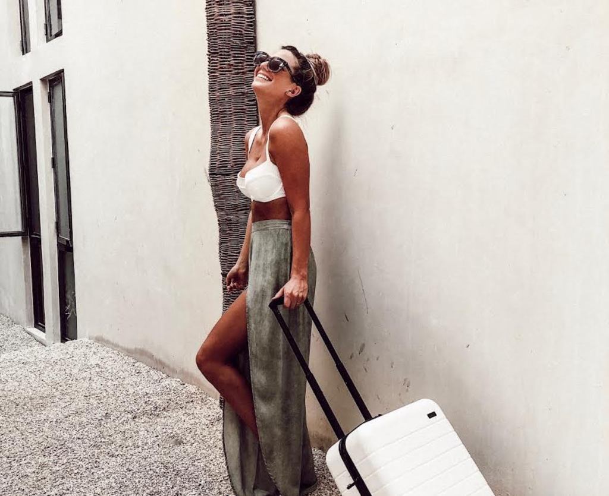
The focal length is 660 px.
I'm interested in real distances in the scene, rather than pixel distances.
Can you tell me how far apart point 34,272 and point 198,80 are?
202 inches

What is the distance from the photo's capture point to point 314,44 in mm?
3025

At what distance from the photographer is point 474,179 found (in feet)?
7.52

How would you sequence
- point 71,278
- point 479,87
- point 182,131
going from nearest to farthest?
point 479,87 → point 182,131 → point 71,278

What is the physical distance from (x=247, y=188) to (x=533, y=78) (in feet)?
3.61

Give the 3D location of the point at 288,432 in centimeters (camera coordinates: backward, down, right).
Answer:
(-262, 73, -6)

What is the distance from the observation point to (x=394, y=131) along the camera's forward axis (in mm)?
2629

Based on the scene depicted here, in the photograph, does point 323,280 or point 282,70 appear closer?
point 282,70

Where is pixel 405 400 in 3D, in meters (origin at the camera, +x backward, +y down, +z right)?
(-2.68, 0.62, 0.41)

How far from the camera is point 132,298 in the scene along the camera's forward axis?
534 cm

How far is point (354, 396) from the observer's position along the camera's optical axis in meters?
2.30

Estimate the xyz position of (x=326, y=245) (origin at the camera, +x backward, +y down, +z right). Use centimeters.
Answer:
(-311, -1, 10)

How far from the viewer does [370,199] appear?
279 centimetres

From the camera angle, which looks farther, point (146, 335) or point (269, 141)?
point (146, 335)

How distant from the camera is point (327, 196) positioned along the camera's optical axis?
3.07 metres

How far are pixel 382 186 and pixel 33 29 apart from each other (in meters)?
5.59

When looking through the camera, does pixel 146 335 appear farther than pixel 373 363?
Yes

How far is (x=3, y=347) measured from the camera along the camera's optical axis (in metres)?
7.80

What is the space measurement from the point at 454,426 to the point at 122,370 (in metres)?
3.16

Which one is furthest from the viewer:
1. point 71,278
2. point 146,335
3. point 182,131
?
point 71,278

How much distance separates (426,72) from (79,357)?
4.03 meters

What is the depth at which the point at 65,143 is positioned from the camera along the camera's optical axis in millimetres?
6426

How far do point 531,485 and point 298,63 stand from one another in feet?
5.69
